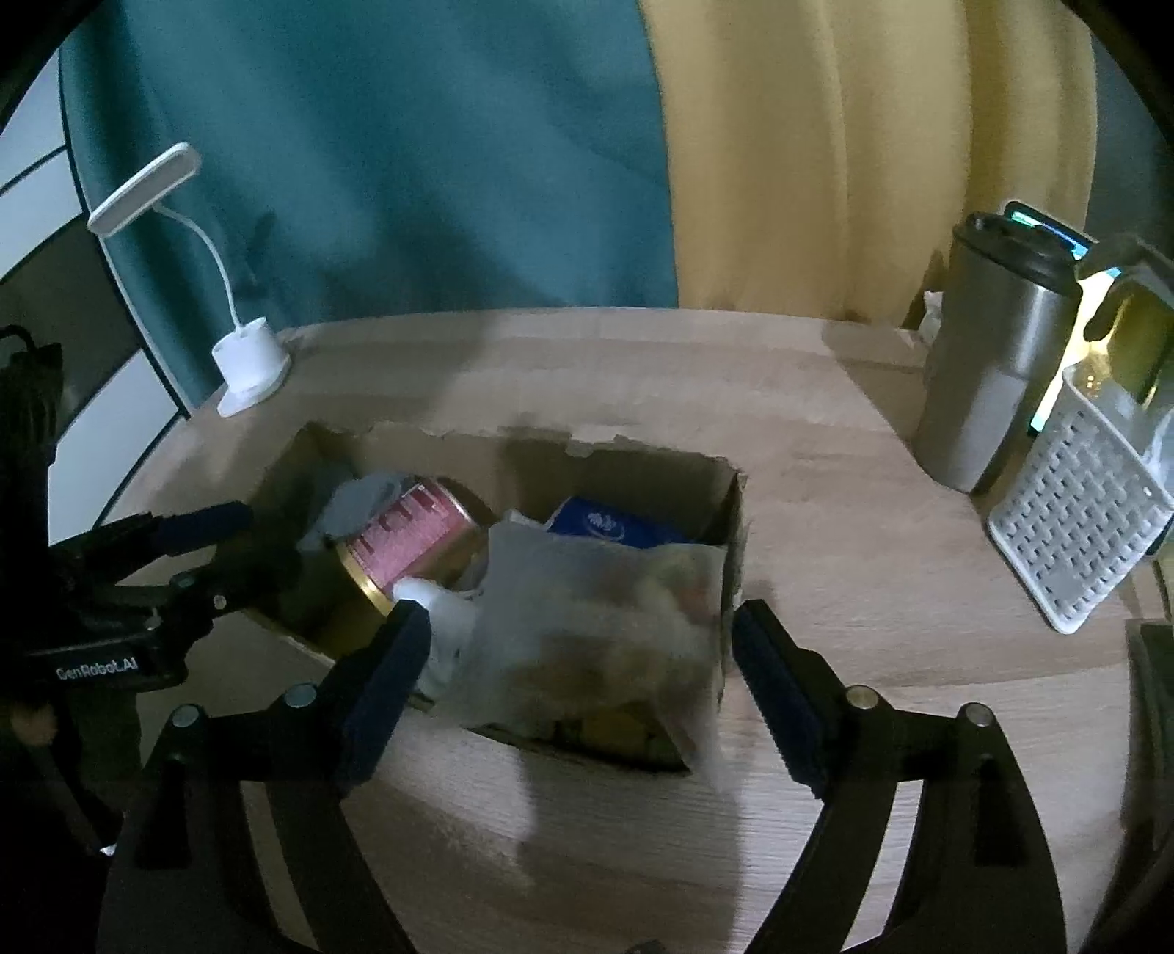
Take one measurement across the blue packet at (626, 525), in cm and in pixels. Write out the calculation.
Real size ≈ 6.1 cm
Edges: (554, 513), (684, 535)
Size in the image = √((684 - 554)² + (535 - 513)²) = 132 px
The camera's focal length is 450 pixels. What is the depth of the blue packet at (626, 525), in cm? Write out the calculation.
Distance = focal length × real size / size in the image = 450 × 6.1 / 132 = 20.8 cm
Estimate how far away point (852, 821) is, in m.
0.042
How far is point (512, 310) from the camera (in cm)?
47.1
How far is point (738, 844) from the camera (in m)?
0.130
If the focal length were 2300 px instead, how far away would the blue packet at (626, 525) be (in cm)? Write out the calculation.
Distance = focal length × real size / size in the image = 2300 × 6.1 / 132 = 106.3 cm
